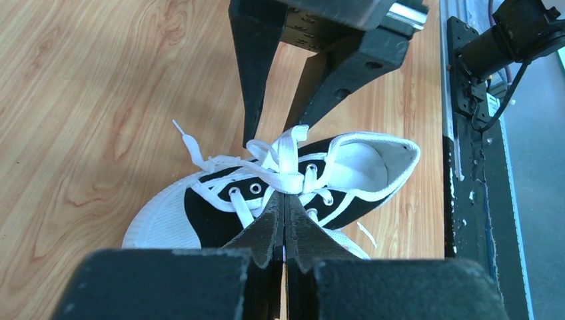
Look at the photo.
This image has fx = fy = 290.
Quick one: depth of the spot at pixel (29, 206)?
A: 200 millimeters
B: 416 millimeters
A
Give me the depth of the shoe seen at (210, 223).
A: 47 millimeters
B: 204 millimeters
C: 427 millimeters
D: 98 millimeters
B
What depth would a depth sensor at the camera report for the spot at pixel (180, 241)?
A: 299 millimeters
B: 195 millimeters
B
